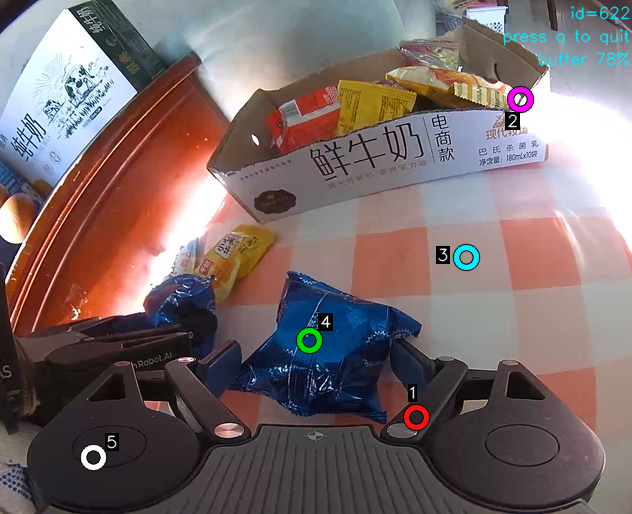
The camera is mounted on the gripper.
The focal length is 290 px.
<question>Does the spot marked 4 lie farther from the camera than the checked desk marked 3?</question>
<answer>no</answer>
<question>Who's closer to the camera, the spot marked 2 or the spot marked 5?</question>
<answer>the spot marked 5</answer>
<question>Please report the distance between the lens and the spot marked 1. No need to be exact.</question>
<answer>approximately 62 mm</answer>
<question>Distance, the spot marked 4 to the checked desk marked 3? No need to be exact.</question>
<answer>approximately 126 mm</answer>
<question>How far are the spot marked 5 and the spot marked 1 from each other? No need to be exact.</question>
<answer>approximately 73 mm</answer>
